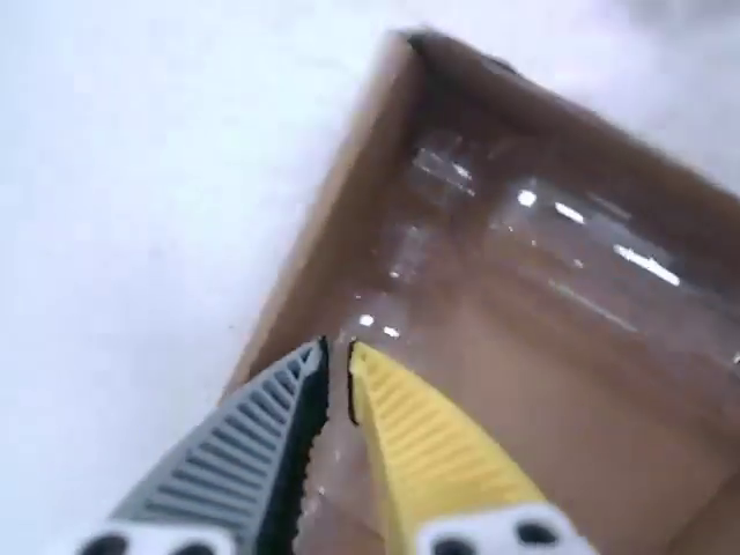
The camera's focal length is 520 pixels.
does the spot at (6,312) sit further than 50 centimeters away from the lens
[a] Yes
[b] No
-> b
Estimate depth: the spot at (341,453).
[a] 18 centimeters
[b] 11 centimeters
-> a
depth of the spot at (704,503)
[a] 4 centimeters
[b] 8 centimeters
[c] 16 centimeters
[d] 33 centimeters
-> c
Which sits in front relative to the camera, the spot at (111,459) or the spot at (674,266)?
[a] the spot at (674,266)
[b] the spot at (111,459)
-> a
